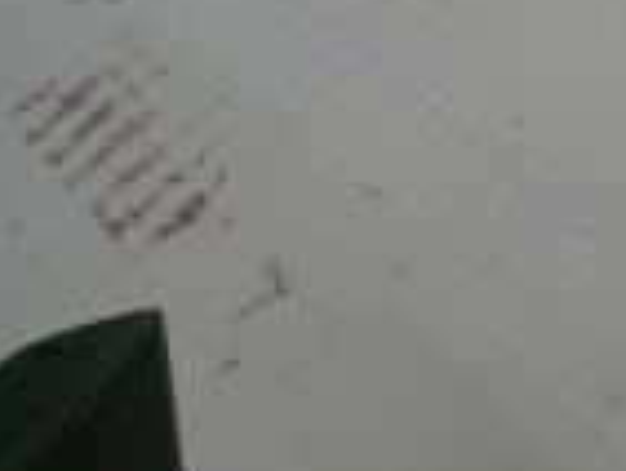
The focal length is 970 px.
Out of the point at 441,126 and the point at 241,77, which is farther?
the point at 241,77

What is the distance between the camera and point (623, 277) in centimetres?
20.1

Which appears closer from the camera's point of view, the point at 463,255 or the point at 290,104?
the point at 463,255

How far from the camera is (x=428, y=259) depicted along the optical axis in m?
0.220

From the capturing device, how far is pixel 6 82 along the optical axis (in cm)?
29.6

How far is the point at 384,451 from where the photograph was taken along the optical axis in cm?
19.9

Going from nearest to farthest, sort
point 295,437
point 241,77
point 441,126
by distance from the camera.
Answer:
point 295,437 < point 441,126 < point 241,77

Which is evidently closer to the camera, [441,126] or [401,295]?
[401,295]

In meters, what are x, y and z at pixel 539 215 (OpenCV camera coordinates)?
(0.051, -0.005, 0.216)

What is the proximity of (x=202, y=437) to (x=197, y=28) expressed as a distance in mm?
122

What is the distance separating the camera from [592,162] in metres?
0.219

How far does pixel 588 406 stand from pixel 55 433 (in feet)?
0.439

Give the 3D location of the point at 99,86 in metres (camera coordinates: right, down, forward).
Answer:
(-0.055, -0.040, 0.283)

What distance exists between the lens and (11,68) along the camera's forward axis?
0.299m

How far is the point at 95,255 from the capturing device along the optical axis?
252 millimetres

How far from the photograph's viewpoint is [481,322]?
0.678 feet

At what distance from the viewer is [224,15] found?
0.284 metres

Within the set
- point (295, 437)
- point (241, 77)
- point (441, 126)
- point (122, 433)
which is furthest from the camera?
point (241, 77)

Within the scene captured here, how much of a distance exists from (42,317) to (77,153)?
0.158 feet

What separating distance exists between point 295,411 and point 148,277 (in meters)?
0.054

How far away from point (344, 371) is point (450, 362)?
24 millimetres

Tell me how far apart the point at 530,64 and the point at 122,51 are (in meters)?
0.116

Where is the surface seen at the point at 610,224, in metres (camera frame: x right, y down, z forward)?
(0.066, -0.003, 0.209)
